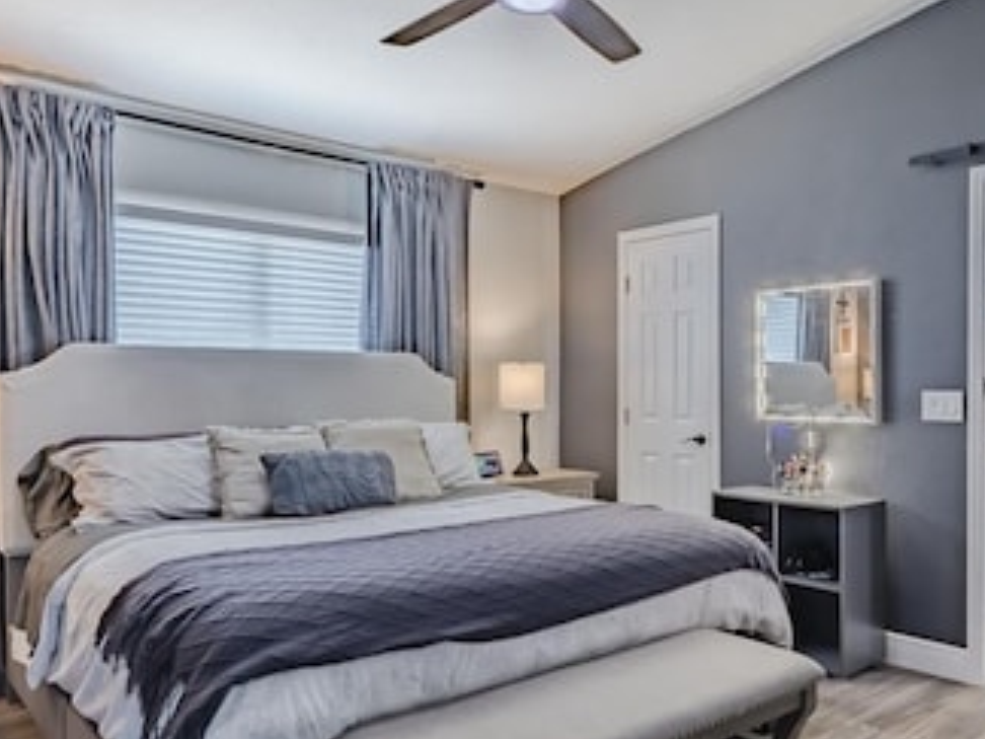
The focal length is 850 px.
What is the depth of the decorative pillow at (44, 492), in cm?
326.0
